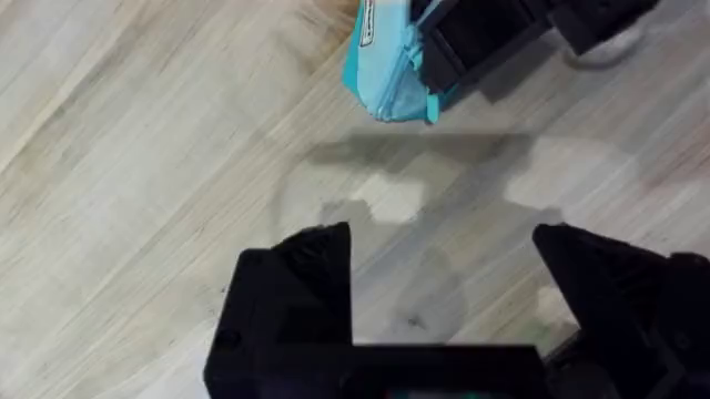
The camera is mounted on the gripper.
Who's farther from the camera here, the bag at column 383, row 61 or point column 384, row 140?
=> Point column 384, row 140, it's more distant.
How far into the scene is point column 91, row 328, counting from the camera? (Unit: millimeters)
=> Maybe 358 millimetres.
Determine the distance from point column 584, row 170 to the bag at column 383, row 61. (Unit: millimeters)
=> It's about 174 millimetres.
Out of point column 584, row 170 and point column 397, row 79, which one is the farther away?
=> I think point column 584, row 170.
